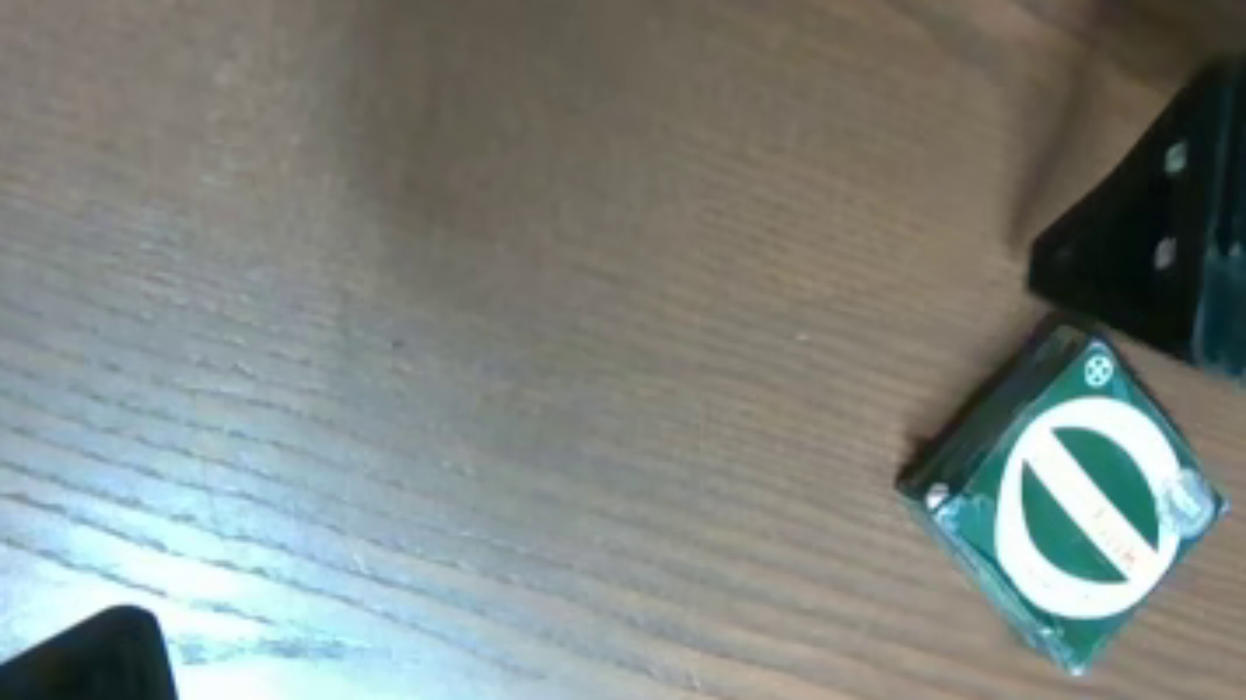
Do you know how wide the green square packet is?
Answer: Roughly 2.6 inches
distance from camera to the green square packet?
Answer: Roughly 11.4 inches
